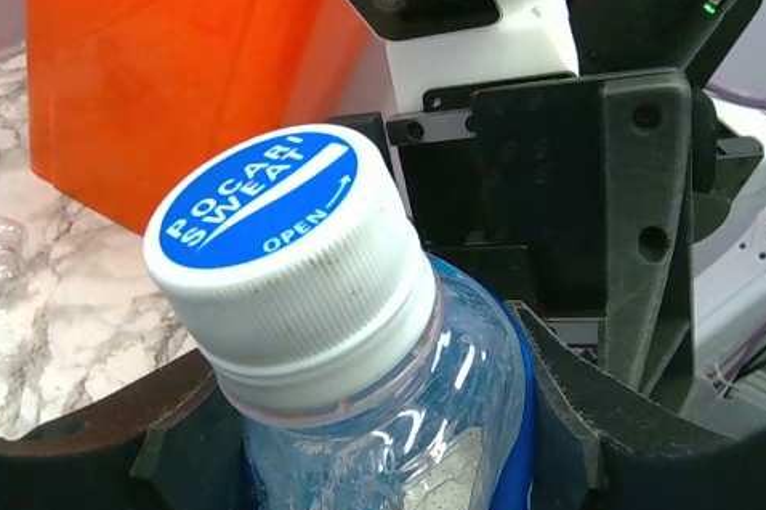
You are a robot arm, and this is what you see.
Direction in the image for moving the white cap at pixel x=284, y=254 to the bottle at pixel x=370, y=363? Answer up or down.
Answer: Down.
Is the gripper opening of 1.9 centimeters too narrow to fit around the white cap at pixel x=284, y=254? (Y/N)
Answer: Y.
